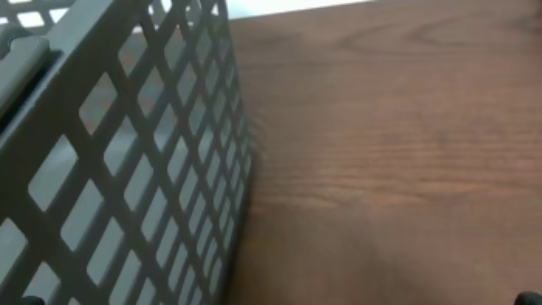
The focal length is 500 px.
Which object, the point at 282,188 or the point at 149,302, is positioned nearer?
the point at 149,302

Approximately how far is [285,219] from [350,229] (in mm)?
57

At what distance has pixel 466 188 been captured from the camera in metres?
0.413

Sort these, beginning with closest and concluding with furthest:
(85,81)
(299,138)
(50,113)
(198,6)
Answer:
(50,113)
(85,81)
(198,6)
(299,138)

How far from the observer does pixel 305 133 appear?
1.638 ft

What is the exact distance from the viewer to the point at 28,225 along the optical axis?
6.03 inches

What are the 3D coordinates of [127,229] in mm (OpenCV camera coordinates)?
(-61, 33, 216)

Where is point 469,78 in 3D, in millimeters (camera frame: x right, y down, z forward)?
(202, -75, 505)

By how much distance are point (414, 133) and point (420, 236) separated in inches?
4.47

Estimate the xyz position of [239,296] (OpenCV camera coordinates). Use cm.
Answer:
(-2.4, 11.0, 38.8)

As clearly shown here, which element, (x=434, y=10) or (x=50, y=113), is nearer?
(x=50, y=113)

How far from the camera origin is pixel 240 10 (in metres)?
0.680

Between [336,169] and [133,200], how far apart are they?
0.256 meters

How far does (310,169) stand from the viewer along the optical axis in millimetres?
464

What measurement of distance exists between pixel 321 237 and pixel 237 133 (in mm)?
111

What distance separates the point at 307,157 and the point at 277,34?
22.5cm

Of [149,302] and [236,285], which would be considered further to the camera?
[236,285]

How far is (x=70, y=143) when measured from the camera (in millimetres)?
173

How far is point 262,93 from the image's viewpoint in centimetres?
55.9

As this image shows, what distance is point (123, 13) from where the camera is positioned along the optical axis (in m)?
0.180

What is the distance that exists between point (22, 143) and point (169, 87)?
0.403 ft

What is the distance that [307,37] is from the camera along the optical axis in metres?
0.618

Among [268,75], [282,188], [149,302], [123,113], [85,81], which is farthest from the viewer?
[268,75]
